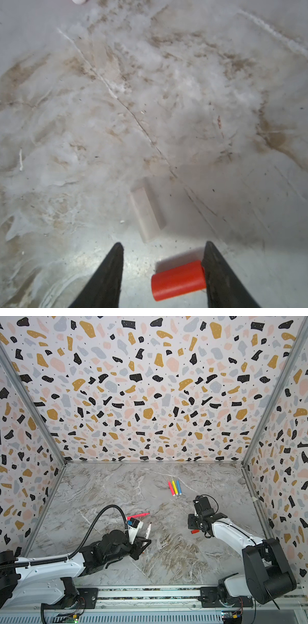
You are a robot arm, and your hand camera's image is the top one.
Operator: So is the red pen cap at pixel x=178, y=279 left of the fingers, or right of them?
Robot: right
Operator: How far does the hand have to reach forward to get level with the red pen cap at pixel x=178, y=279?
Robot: about 0.9 centimetres
